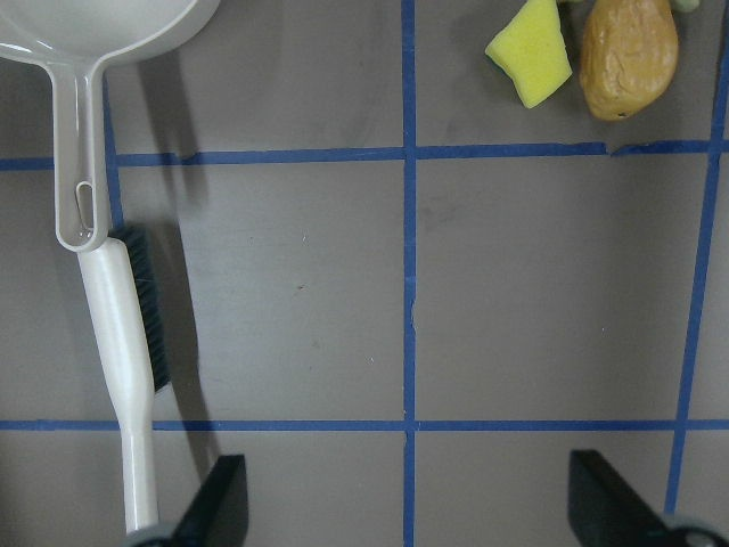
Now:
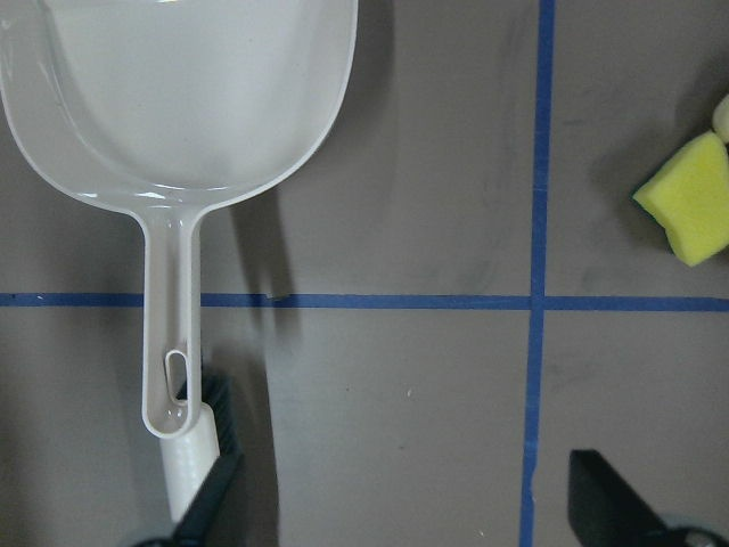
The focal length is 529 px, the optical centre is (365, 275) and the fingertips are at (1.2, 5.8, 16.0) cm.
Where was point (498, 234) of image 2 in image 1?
[374, 91]
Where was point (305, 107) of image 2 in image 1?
out of view
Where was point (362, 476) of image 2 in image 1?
[268, 314]
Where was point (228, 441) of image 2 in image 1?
[147, 282]
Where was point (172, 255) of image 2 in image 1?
[79, 104]
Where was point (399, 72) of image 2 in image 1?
out of view
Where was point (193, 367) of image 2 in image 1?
[99, 195]
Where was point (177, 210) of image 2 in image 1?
[79, 61]
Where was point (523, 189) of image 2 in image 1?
[394, 50]
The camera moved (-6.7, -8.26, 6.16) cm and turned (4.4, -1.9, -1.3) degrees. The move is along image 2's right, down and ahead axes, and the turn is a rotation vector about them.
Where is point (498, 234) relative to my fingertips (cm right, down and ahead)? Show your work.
Match in image 1: (374, 91)
Lens distortion: small
With the camera's turn undone = (374, 91) rotated by (-4.4, 1.9, 1.3) degrees = (395, 136)
Shift in x = 395 - 498 = -103 px
Pixels from centre = 395 - 365 = 30 px
Depth = (focal length * move right - pixels from centre * move ahead) / shift = (529 * (-6.7) - 30 * 6.16) / (-103) = (-3544.3 - 184.8) / (-103) = -3729.1 / (-103) = 36.2 cm
Right of the camera = (x - centre x) * depth / focal length = (498 - 365) * 36.2 / 529 = 9.1 cm
Down from the camera = (y - centre y) * depth / focal length = (234 - 275) * 36.2 / 529 = -2.8 cm
From the fingertips = (right, down, depth) - fingertips = (9.1, -2.8, 36.2) - (1.2, 5.8, 16.0) = (7.9, -8.6, 20.2) cm
Between the fingers? no
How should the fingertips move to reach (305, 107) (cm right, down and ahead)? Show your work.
Match in image 1: out of view, so can't triangulate
Estimated depth ~ 34.8 cm
Right of the camera = (x - centre x) * depth / focal length = (305 - 365) * 34.8 / 529 = -3.9 cm
Down from the camera = (y - centre y) * depth / focal length = (107 - 275) * 34.8 / 529 = -11.1 cm
From the fingertips = (right, down, depth) - fingertips = (-3.9, -11.1, 34.8) - (1.2, 5.8, 16.0) = (-5.1, -16.9, 18.8) cm
Between the fingers? no
